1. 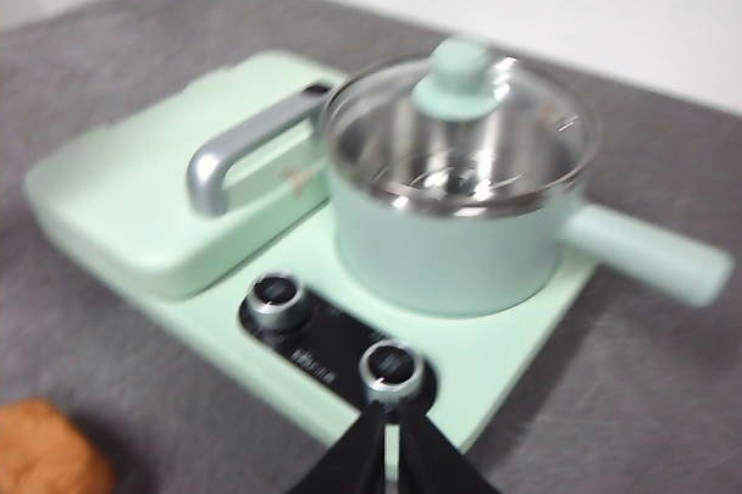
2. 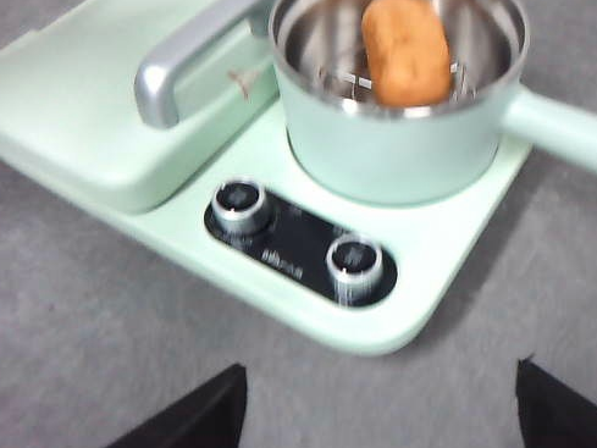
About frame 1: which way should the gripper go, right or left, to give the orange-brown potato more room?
right
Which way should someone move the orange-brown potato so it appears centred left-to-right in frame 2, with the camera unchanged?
left
